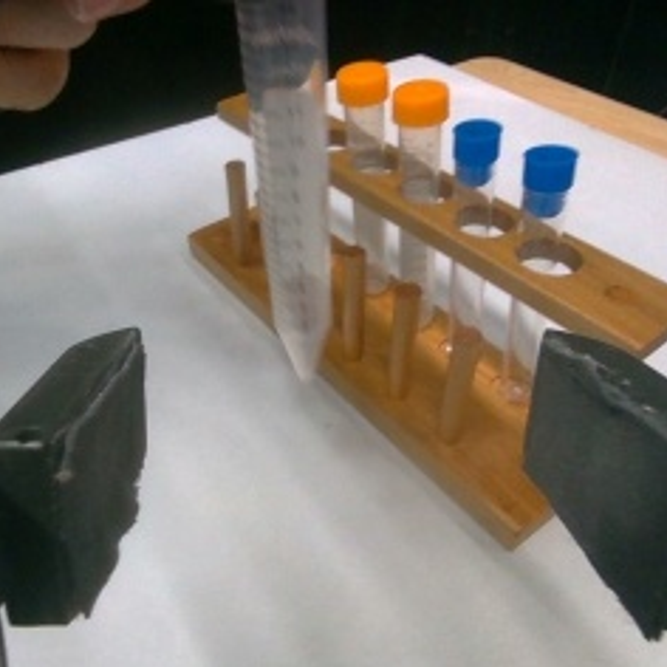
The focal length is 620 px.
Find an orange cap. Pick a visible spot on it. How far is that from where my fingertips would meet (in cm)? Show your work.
Where the fingertips would meet: at (324, 374), depth ≈ 11.2 cm
Orange cap: at (419, 97), depth ≈ 22.4 cm
Ahead = object depth - fingertip depth = 22.4 - 11.2 = 11.2 cm
Right of the fingertips ≈ 4.4 cm
Down from the fingertips ≈ -9.5 cm
Total distance = sqrt(ahead^2 + right^2 + down^2) = sqrt(11.2^2 + 4.4^2 + (-9.5)^2) = 15.3 cm
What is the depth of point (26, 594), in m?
0.073
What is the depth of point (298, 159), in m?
0.129
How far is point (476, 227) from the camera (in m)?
0.235
